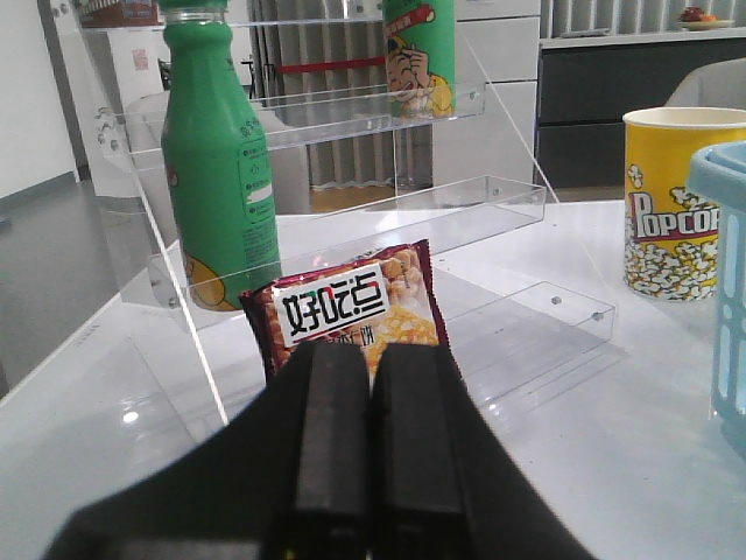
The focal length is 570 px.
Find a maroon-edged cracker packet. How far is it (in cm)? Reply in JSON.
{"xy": [351, 306], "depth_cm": 37.7}
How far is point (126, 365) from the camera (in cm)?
53.6
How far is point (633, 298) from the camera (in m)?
0.597
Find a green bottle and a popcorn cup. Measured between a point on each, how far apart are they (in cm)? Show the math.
Green bottle: pixel (216, 175), depth: about 35.8 cm
Popcorn cup: pixel (675, 204), depth: about 54.2 cm
Gap in the image plane: about 38.2 cm
Depth gap = 54.2 - 35.8 = 18.4 cm
Straight-line distance = sqrt(gap in the image plane^2 + depth gap^2) = sqrt(38.2^2 + 18.4^2) = 42.4 cm
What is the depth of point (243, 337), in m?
0.570
